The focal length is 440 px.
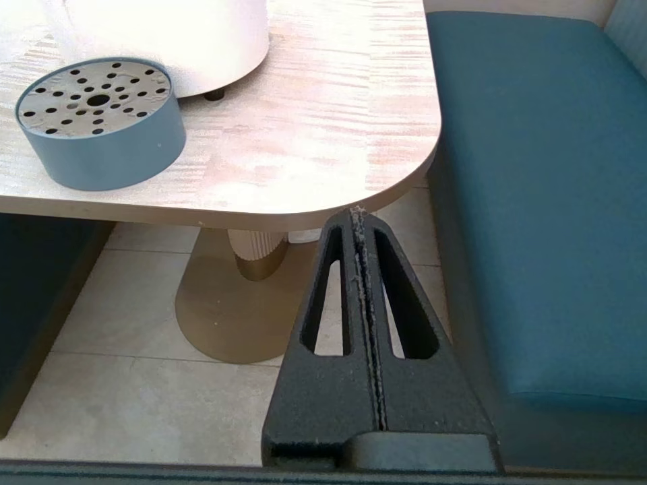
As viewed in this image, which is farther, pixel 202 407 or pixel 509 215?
pixel 202 407

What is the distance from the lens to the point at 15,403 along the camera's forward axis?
888 millimetres

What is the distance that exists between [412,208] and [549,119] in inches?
18.34

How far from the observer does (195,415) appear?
0.902m

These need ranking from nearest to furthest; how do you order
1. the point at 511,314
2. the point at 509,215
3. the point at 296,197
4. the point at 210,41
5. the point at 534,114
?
the point at 296,197 → the point at 210,41 → the point at 511,314 → the point at 509,215 → the point at 534,114

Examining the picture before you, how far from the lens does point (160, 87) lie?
344 millimetres

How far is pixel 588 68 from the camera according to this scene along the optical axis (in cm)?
101.3

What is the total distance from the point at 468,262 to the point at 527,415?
0.248 m

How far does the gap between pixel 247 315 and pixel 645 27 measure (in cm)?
117.1

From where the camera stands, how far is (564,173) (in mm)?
782

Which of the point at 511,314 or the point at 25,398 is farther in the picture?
the point at 25,398

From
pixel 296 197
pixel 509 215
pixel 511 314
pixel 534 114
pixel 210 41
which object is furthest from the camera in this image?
pixel 534 114

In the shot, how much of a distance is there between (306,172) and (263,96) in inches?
4.75

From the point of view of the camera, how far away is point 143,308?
107.2cm

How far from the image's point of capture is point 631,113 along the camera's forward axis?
89.7 cm

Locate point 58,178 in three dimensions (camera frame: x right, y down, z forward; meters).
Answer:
(-0.195, -0.047, 0.318)

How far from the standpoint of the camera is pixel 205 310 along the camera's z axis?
1063mm

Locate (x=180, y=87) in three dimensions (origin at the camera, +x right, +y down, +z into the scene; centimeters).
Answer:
(-12.9, -13.9, 39.2)

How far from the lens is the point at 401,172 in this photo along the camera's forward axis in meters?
0.330

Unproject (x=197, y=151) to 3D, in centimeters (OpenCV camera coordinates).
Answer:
(-10.4, -7.5, 35.9)

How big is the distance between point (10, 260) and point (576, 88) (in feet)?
4.013

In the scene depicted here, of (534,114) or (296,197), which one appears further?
(534,114)

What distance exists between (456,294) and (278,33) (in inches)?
21.45
